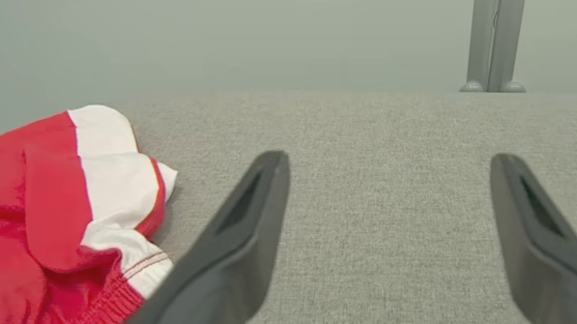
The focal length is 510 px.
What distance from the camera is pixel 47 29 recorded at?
79.7 centimetres

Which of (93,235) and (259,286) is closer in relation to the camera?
(259,286)

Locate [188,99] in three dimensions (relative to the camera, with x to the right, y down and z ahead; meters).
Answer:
(-0.088, -0.057, 0.478)

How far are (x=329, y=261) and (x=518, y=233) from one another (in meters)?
0.195

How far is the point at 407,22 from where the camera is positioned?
0.721 m

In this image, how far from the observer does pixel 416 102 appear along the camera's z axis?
0.427 meters

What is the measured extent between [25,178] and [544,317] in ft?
0.985

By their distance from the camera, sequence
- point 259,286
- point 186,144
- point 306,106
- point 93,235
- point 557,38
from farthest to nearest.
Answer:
point 557,38 > point 306,106 > point 186,144 > point 93,235 > point 259,286

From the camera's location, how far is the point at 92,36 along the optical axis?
0.793 m

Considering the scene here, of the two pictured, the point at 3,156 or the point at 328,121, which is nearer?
the point at 3,156

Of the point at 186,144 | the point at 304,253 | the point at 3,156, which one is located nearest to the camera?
the point at 304,253

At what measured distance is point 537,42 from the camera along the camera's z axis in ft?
2.323

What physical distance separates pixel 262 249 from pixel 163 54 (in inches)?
29.64

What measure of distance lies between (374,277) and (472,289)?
1.95 inches

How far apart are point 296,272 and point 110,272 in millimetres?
87

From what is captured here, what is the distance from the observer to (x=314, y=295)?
25.3cm

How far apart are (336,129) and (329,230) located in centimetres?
12.1

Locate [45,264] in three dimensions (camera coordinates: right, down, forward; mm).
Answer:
(-115, 49, 265)

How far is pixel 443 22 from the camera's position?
71.3 cm

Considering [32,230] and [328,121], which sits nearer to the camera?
[32,230]

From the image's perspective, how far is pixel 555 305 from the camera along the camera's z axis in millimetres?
69

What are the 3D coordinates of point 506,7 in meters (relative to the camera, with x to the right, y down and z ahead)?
(0.317, -0.226, 0.689)

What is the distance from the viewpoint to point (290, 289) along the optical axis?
258 millimetres
